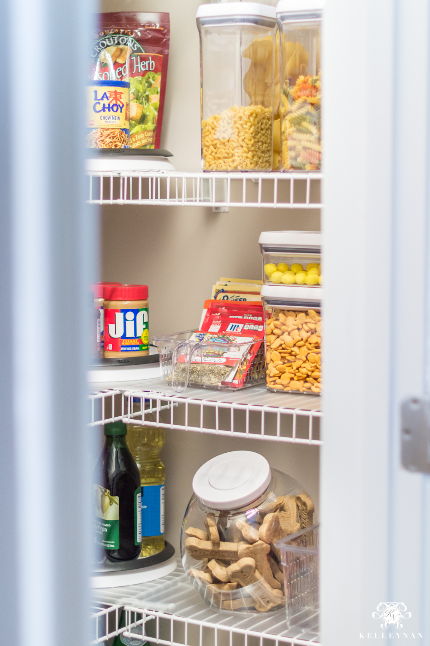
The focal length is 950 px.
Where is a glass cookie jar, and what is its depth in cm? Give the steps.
Location: (241, 531)
Edge pixels: (231, 611), (250, 451)
Apparent size = sqrt((250 - 231)^2 + (611 - 451)^2) = 161 px
Physical size ≈ 23.7 cm
Depth = focal length * physical size / apparent size = 950 * 23.7 / 161 = 139.8 cm
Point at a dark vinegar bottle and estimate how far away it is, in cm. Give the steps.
Location: (118, 497)
Edge pixels: (114, 422), (120, 559)
Apparent size = sqrt((120 - 114)^2 + (559 - 422)^2) = 137 px
Physical size ≈ 21.9 cm
Depth = focal length * physical size / apparent size = 950 * 21.9 / 137 = 151.9 cm
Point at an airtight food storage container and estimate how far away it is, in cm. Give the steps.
Location: (237, 84)
Edge pixels: (237, 2), (237, 170)
Apparent size = 170 - 2 = 168 px
Physical size ≈ 24.4 cm
Depth = focal length * physical size / apparent size = 950 * 24.4 / 168 = 138.0 cm
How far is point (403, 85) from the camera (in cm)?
95.2
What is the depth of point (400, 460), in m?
0.972
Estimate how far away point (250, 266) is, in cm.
159.5
